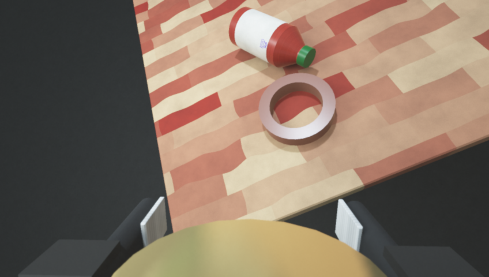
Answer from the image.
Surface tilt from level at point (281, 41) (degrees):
40 deg
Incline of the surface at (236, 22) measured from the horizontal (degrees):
28 deg
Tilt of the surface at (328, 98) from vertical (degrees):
90 deg
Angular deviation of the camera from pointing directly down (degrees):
29 deg
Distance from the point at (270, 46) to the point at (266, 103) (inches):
3.3 inches
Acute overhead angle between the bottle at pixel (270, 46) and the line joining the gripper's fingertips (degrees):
42 deg
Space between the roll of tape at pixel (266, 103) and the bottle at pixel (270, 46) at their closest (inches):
0.3 inches
